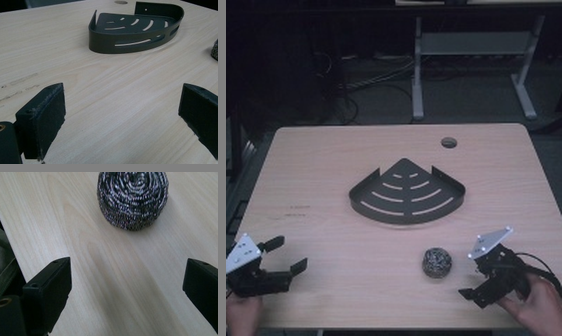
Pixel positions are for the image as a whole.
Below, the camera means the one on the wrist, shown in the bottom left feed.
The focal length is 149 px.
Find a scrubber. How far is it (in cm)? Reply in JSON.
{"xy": [133, 198], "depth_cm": 11.4}
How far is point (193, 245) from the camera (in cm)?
14.0
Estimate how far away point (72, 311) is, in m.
0.134
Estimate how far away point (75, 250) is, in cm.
14.6
